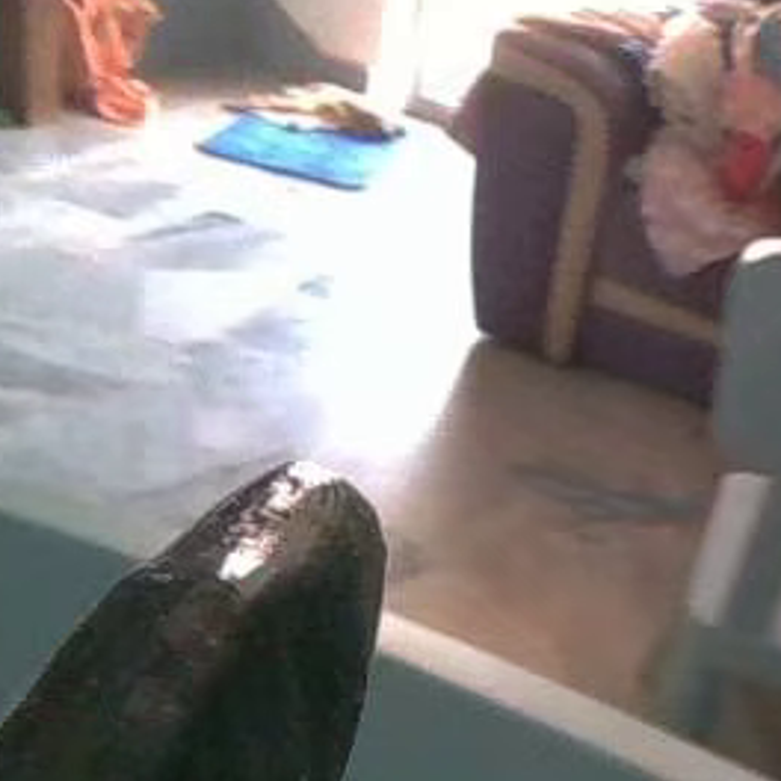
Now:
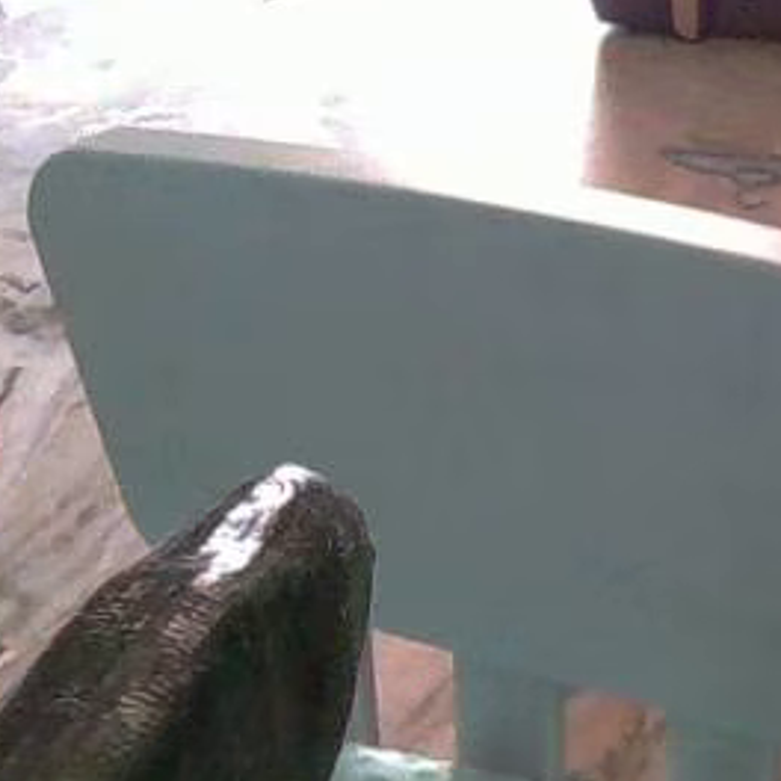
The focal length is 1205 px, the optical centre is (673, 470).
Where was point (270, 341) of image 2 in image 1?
hidden
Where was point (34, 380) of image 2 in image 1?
out of view
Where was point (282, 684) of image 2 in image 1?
on the gripper
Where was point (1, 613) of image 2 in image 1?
out of view
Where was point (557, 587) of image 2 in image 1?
out of view
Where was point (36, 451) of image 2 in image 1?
out of view
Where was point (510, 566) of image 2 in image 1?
out of view
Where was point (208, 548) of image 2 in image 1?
on the gripper
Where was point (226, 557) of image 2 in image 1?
on the gripper
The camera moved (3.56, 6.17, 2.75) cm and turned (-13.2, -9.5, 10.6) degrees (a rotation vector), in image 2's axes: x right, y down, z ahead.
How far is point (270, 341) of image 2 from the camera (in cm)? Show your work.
Match in image 1: hidden, so can't triangulate
Estimated depth ≈ 44.1 cm
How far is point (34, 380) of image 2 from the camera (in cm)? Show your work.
Match in image 1: out of view, so can't triangulate
Estimated depth ≈ 137.6 cm
